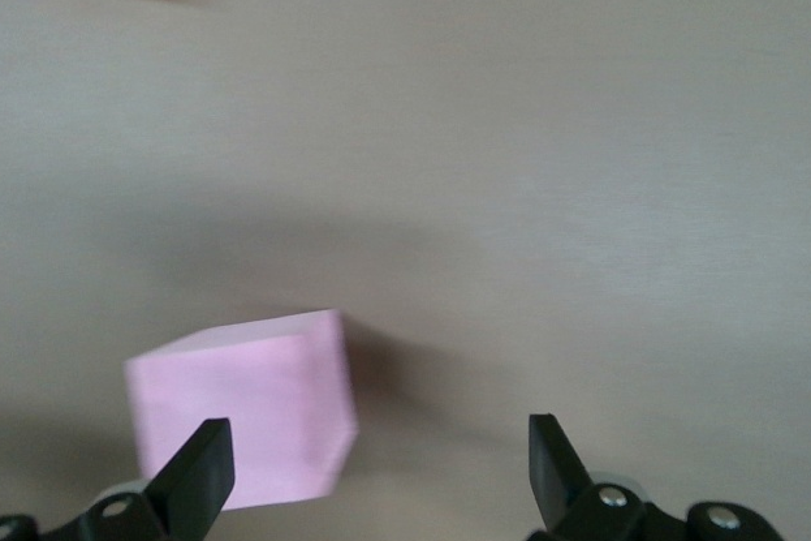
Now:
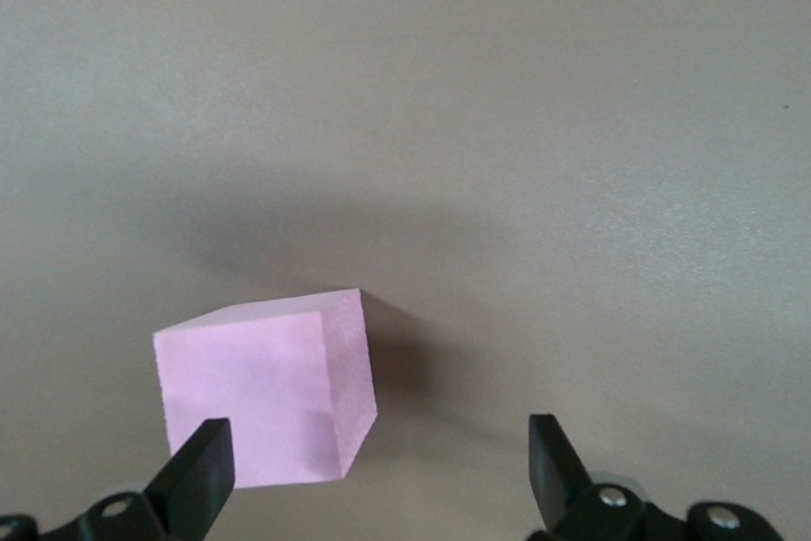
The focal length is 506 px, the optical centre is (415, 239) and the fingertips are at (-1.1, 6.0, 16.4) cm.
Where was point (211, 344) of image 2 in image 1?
[188, 369]
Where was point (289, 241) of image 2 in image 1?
[264, 264]
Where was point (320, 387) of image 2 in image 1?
[303, 408]
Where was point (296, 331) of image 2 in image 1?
[277, 354]
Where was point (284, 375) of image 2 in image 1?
[265, 397]
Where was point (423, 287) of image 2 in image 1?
[398, 305]
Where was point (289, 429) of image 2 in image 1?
[271, 450]
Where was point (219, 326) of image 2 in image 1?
[197, 351]
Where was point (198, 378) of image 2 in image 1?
[175, 404]
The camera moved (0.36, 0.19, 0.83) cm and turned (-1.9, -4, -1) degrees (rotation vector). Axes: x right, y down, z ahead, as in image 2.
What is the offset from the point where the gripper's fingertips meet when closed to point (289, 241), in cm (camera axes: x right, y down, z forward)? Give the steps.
In image 1: (264, 264)
Lens distortion: small, but the parallax is too slight for a reliable depth
Depth by eye ≈ 23.1 cm
Right of the camera = (x − centre x) × depth / focal length = (289 − 415) × 23.1 / 506 = -5.8 cm
Down from the camera = (y − centre y) × depth / focal length = (241 − 239) × 23.1 / 506 = 0.1 cm
From the fingertips = (right, down, depth) − fingertips = (-5.8, 0.1, 23.1) − (-1.1, 6.0, 16.4) = (-4.7, -5.9, 6.7) cm
Between the fingers? no
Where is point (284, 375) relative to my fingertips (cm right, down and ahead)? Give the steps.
In image 1: (265, 397)
Lens distortion: small
Corrected for the turn = (265, 397) rotated by (1.9, 4, 1) degrees = (301, 374)
Shift in x = 301 − 284 = 17 px
Pixels from centre = 301 − 415 = -114 px
Depth = (focal length × move right − pixels from centre × move ahead) / shift = (506 × 0.36 − (-114) × 0.83) / 17 = (182.16 − (-94.62)) / 17 = 276.78 / 17 = 16.3 cm
Right of the camera = (x − centre x) × depth / focal length = (284 − 415) × 16.3 / 506 = -4.2 cm
Down from the camera = (y − centre y) × depth / focal length = (375 − 239) × 16.3 / 506 = 4.4 cm
From the fingertips = (right, down, depth) − fingertips = (-4.2, 4.4, 16.3) − (-1.1, 6.0, 16.4) = (-3.1, -1.6, -0.1) cm
Between the fingers? maybe
